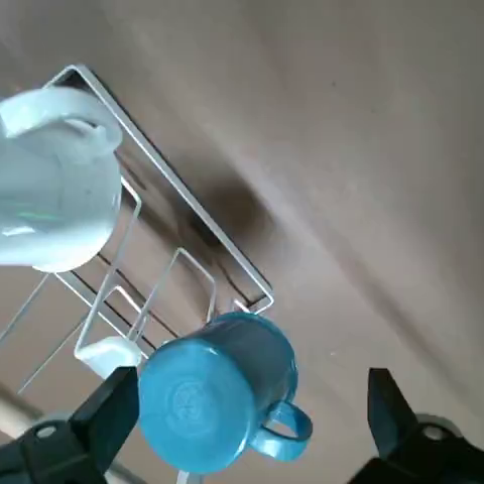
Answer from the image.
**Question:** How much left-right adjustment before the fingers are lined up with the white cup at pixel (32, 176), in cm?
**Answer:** 8 centimetres to the left

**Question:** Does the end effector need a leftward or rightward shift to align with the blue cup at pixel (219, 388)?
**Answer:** left

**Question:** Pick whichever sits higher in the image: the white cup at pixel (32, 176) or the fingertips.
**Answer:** the white cup at pixel (32, 176)

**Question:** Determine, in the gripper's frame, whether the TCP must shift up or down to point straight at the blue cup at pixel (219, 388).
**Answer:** down

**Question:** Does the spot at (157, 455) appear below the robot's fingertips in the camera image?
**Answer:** yes

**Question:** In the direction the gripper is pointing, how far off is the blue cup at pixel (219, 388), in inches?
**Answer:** 1 inch

